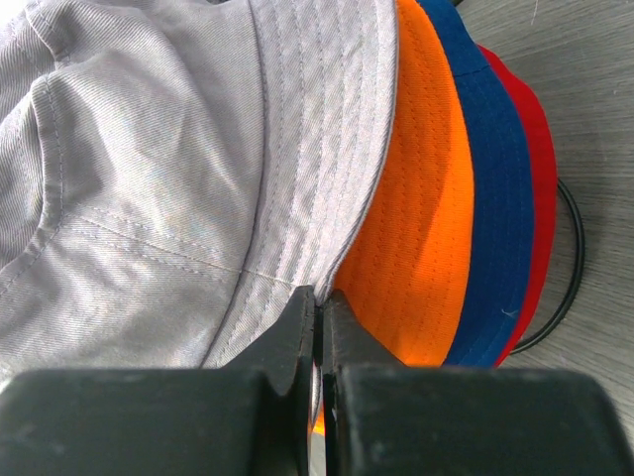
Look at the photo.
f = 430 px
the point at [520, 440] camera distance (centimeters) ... 3.1
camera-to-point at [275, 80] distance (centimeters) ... 16.1
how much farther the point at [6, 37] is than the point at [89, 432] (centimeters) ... 14.4
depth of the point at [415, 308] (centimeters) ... 13.8
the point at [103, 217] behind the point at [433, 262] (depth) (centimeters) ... 3.2
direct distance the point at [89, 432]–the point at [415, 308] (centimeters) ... 11.7
